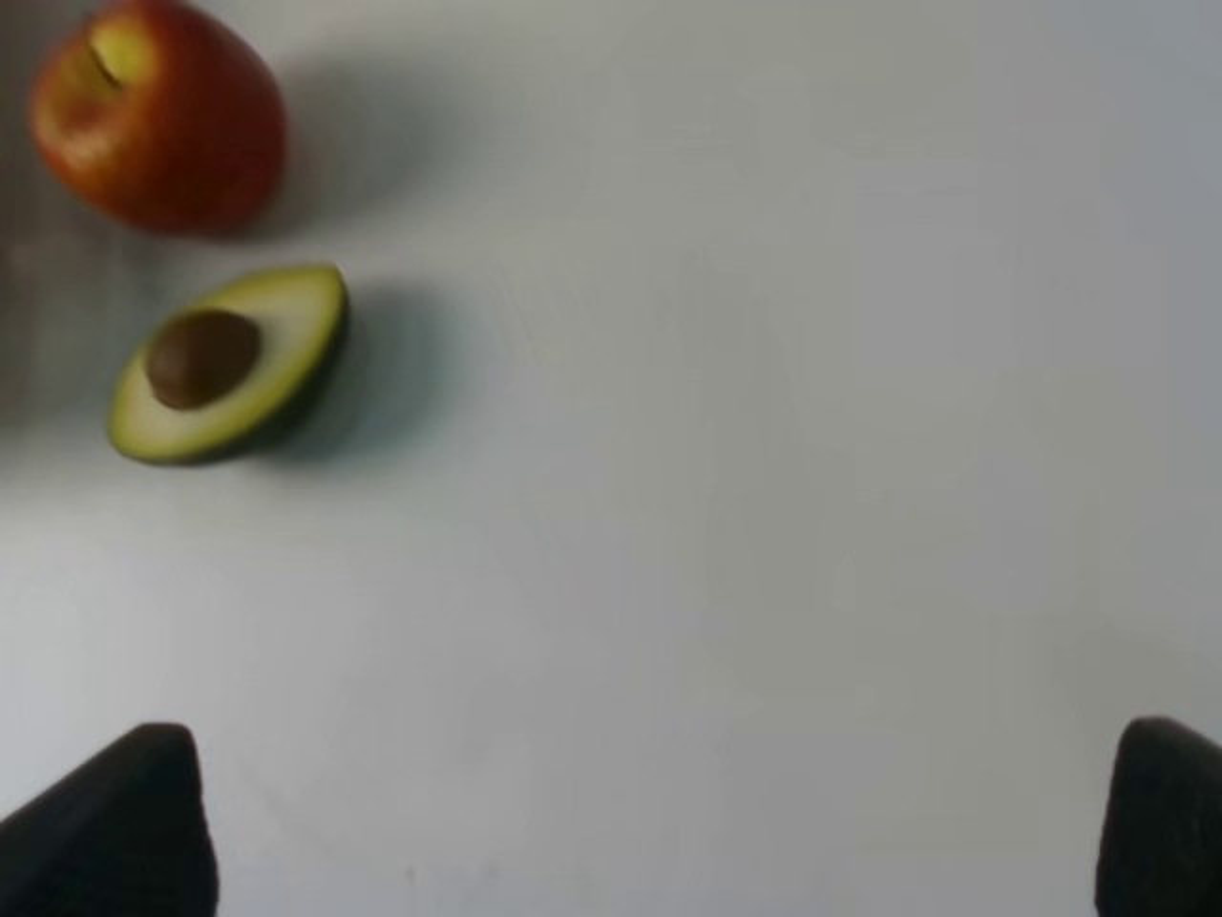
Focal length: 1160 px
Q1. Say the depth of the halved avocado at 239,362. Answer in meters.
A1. 0.386 m

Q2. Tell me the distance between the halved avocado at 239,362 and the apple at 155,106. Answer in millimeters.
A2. 88 mm

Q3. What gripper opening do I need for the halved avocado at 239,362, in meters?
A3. 0.053 m

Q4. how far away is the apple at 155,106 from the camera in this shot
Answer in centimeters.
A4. 38.6 cm

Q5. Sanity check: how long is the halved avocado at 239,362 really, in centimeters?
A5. 9.3 cm

